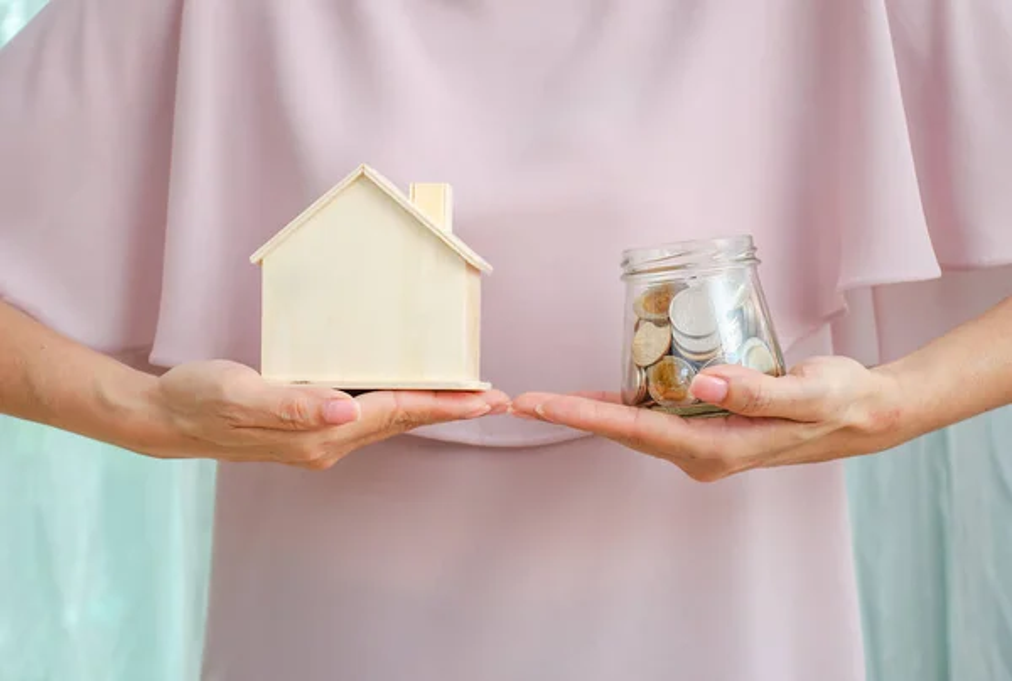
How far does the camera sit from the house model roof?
It's about 69.9 cm away.
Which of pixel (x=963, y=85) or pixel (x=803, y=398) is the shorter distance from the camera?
Going with pixel (x=803, y=398).
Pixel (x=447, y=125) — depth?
77.7 cm or so.
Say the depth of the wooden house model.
Around 71.3 cm.
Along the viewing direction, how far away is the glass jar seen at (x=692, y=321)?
About 67.9 cm from the camera.
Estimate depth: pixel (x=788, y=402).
Somewhere near 64.0 cm.
